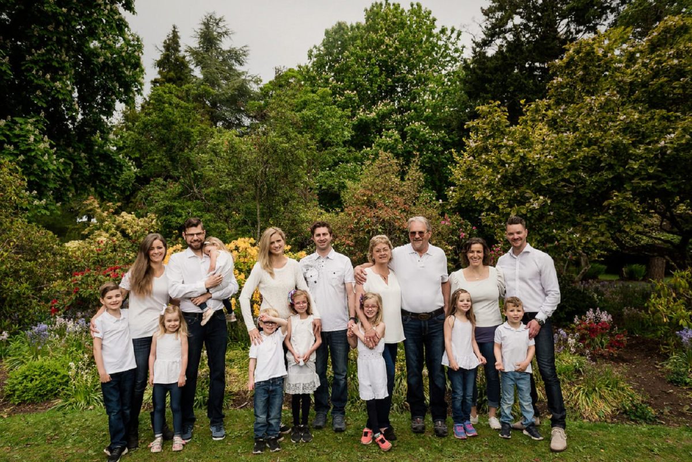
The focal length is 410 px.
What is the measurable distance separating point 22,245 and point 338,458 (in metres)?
7.01

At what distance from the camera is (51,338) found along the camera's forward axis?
21.5 feet

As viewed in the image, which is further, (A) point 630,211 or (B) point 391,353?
(A) point 630,211

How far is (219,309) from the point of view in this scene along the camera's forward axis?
4121 mm

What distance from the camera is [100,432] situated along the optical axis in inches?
170

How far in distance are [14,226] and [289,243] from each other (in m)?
5.40

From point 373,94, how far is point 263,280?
1737 cm

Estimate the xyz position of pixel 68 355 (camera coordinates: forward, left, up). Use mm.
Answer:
(5922, 3992, -1787)

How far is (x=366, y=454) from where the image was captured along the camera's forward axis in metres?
3.78

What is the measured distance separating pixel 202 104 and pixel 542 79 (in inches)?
745

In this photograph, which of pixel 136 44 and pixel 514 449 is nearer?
pixel 514 449

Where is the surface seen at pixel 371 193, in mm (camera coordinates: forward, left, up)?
(10258, -625, 941)

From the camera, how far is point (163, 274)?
3.97 metres

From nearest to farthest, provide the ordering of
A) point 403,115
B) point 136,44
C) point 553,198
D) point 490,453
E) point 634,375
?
point 490,453 < point 634,375 < point 553,198 < point 136,44 < point 403,115

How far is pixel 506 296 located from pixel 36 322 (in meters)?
8.05

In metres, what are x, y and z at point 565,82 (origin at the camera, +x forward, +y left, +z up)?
(8.50, -4.53, 3.06)

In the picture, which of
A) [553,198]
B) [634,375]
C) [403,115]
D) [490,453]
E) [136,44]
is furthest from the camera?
[403,115]

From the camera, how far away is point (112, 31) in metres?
11.6

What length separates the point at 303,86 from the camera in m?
20.1

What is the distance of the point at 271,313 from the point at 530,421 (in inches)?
108

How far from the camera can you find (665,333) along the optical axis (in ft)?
22.8

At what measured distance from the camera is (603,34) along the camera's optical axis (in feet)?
26.9
